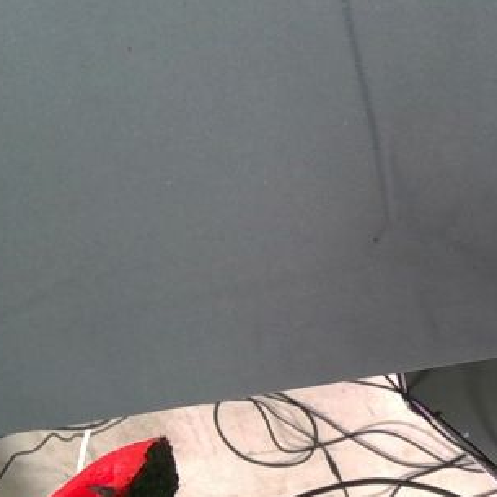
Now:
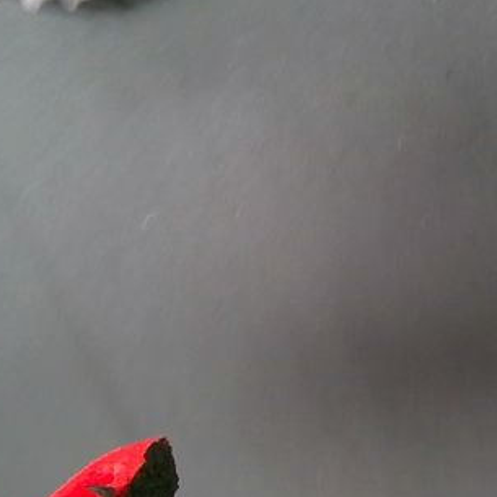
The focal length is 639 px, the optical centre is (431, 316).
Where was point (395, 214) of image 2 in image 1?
out of view
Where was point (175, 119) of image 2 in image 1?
out of view
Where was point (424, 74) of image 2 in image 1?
out of view
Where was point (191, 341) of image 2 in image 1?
out of view
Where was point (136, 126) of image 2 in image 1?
out of view
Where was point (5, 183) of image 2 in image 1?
out of view
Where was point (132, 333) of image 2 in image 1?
out of view
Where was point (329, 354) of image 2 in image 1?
out of view
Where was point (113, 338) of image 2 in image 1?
out of view
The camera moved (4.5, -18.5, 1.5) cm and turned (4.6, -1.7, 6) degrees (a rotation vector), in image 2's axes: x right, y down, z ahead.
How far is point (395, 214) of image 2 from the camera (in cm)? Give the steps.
Same point in image 1: out of view, so can't triangulate
Estimated depth ~ 18.7 cm
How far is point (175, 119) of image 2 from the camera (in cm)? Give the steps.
Same point in image 1: out of view, so can't triangulate
Estimated depth ~ 17.4 cm
